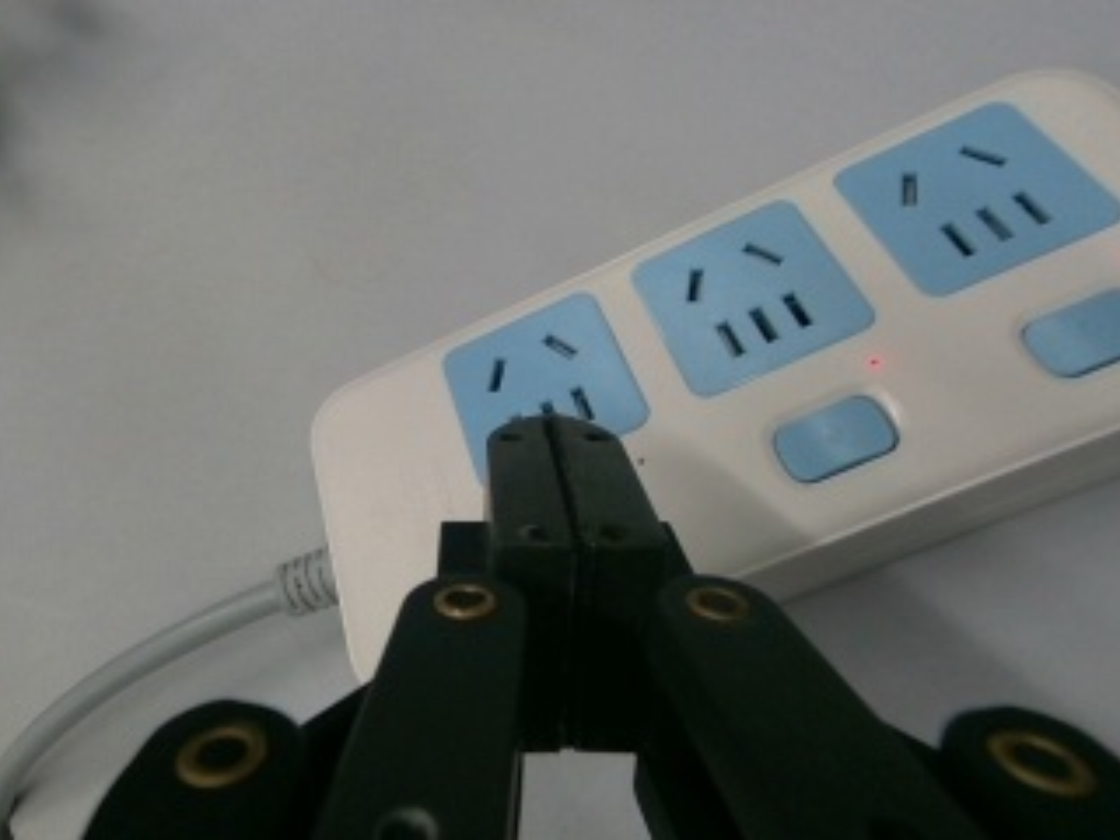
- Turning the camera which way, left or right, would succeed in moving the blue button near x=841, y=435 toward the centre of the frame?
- right
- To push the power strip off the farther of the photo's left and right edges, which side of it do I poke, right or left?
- right
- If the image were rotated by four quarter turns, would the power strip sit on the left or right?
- right
